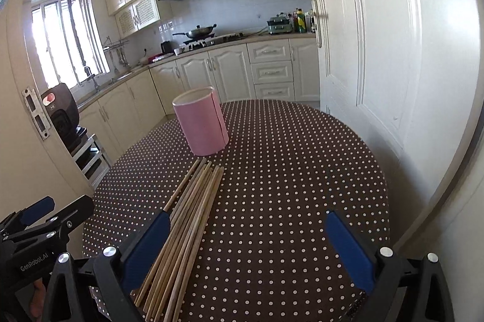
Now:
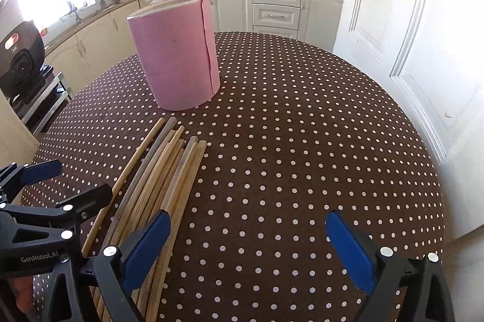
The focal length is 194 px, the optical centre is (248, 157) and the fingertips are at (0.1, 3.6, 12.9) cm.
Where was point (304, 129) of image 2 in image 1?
[291, 162]
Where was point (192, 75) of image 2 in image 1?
[212, 135]
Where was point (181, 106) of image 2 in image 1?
[207, 152]
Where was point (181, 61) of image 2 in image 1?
[206, 127]
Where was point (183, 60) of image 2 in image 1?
[207, 126]
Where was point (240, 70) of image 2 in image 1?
[240, 128]
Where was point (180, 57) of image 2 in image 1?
[205, 125]
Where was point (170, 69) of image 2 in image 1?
[200, 132]
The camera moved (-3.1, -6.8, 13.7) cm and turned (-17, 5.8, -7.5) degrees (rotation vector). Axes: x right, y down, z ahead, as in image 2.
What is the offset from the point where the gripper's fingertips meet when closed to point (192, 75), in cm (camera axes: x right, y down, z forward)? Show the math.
Match in image 1: (212, 135)
Lens distortion: too large to triangulate
Depth by eye: about 16.4 cm
Right of the camera: about -5.2 cm
Down from the camera: about -7.7 cm
Offset = (right, down, depth) - fingertips = (-5.2, -7.7, 16.4) - (0.1, 3.6, 12.9) = (-5.3, -11.3, 3.5) cm
Between the fingers? no
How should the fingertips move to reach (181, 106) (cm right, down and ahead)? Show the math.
Match in image 1: (207, 152)
Lens distortion: too large to triangulate
Depth by eye: about 19.0 cm
Right of the camera: about -7.0 cm
Down from the camera: about -5.5 cm
Offset = (right, down, depth) - fingertips = (-7.0, -5.5, 19.0) - (0.1, 3.6, 12.9) = (-7.1, -9.1, 6.1) cm
Between the fingers? no
